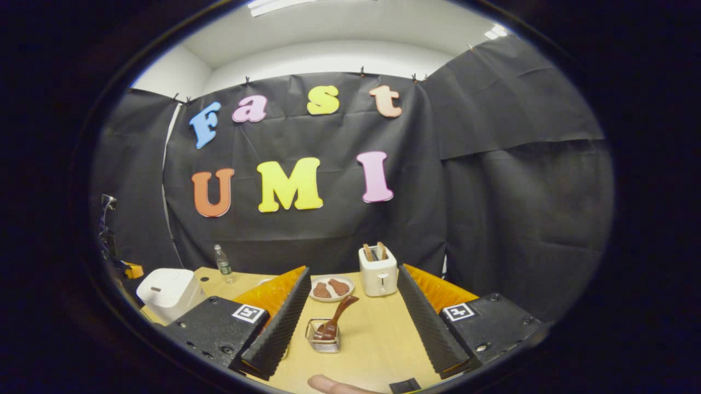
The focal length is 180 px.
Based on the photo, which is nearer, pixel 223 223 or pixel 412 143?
pixel 223 223

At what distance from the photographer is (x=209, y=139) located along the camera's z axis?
0.743m

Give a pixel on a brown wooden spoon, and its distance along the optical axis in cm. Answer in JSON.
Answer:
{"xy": [338, 316], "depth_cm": 33.0}

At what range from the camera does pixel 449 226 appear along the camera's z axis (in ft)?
3.047

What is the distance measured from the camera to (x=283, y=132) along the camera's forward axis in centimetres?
85.9

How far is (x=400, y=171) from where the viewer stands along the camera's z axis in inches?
37.20

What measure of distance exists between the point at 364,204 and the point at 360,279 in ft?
1.389

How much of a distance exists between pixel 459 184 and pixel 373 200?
0.494m

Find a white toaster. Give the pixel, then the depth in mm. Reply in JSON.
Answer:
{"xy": [378, 271], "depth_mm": 547}

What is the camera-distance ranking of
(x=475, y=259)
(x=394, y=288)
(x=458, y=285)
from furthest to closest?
(x=458, y=285) > (x=475, y=259) > (x=394, y=288)

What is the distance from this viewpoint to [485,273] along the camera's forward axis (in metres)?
0.619

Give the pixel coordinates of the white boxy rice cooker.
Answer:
(170, 293)

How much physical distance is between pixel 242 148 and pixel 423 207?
1.106 m

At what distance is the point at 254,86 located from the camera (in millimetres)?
776

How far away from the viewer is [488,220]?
646 millimetres

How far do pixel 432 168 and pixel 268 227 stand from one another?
997mm

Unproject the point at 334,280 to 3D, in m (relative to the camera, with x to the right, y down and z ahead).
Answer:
(-0.073, 0.389, 0.677)

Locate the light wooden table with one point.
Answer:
[378,339]

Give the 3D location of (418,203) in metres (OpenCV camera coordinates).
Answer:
(0.380, 0.020, 0.949)

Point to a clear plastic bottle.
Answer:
(222,263)

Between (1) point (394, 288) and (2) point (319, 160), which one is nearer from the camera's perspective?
(1) point (394, 288)

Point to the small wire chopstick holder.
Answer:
(324, 335)

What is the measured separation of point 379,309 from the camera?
1.579ft
